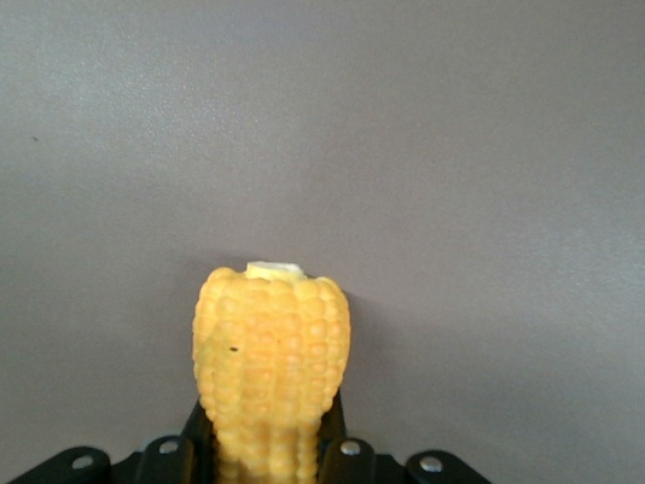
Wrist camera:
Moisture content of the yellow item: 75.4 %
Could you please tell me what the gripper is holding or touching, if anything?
A yellow corn cob
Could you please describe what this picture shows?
A black gripper at the bottom of the view has a yellow ear of corn between its jaws, above a plain grey surface.
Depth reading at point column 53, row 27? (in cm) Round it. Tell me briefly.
Somewhere near 17 centimeters.
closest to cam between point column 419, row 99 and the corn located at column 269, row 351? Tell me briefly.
Going with the corn located at column 269, row 351.
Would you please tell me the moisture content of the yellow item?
The moisture content of the yellow item is 75.4 %.
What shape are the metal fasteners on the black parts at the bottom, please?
Round
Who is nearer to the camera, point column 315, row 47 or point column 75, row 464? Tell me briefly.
Point column 75, row 464, I think.
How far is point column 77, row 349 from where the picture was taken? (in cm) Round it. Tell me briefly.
Roughly 17 centimeters from the viewpoint.
